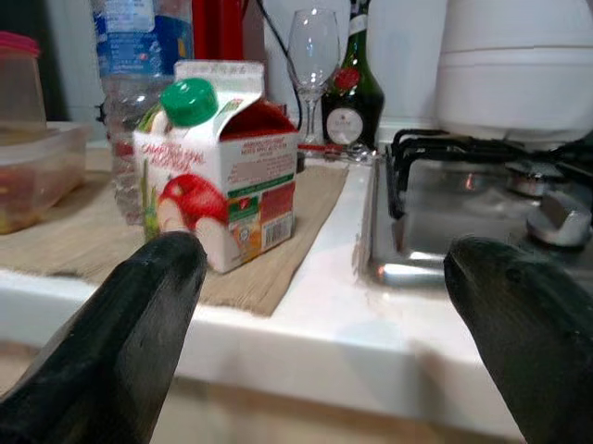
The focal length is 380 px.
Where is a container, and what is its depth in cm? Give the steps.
Position in the image: (21, 96)
Edge pixels: (22, 36), (22, 129)
Apparent size = 129 - 36 = 93 px
Real size ~ 6.0 cm
Depth = focal length * real size / apparent size = 380 * 6.0 / 93 = 24.5 cm
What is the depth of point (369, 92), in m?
0.55
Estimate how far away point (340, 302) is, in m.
0.18
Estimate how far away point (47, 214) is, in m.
0.28
